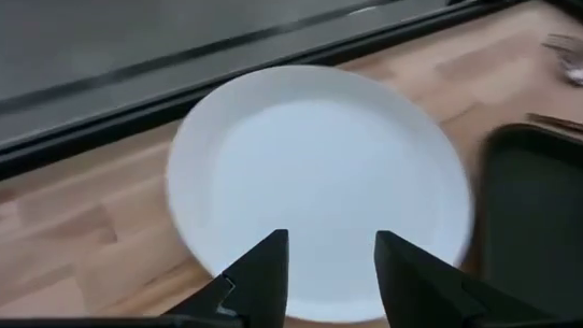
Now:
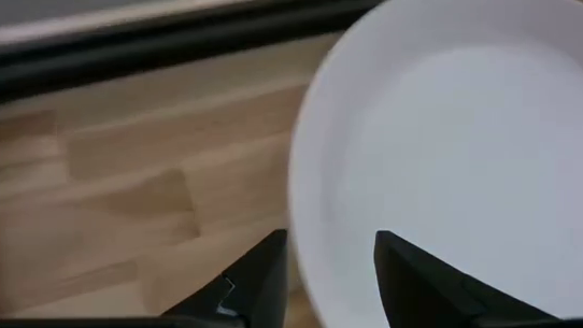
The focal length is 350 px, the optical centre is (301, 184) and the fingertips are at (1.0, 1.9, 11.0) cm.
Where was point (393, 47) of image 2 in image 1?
[233, 110]
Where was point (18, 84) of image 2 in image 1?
out of view
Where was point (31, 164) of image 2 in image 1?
out of view
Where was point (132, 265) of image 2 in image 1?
[70, 267]
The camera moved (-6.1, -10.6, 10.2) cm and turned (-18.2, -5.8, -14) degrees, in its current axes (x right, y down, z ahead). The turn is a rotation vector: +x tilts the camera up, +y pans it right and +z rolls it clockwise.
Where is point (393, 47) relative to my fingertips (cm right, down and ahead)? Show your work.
In image 1: (233, 110)
Lens distortion: small
Without the rotation = (233, 110) rotated by (18.2, 5.8, 14) degrees = (299, -29)
Disparity in x = 299 - 393 = -94 px
Pixels from centre = 299 - 301 = -2 px
Depth = (focal length * move right - pixels from centre * move ahead) / disparity = (350 * (-6.1) - (-2) * 10.2) / (-94) = (-2135 - (-20.4)) / (-94) = -2114.6 / (-94) = 22.5 cm
Right of the camera = (x - centre x) * depth / focal length = (393 - 301) * 22.5 / 350 = 5.9 cm
Down from the camera = (y - centre y) * depth / focal length = (47 - 184) * 22.5 / 350 = -8.8 cm
From the fingertips = (right, down, depth) - fingertips = (5.9, -8.8, 22.5) - (1.0, 1.9, 11.0) = (4.9, -10.7, 11.5) cm
Between the fingers? no
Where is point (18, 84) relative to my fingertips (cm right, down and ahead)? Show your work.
In image 1: out of view, so can't triangulate
Depth by eye: about 18.5 cm
Right of the camera: about -15.2 cm
Down from the camera: about -5.4 cm
From the fingertips = (right, down, depth) - fingertips = (-15.2, -5.4, 18.5) - (1.0, 1.9, 11.0) = (-16.2, -7.3, 7.5) cm
Between the fingers? no
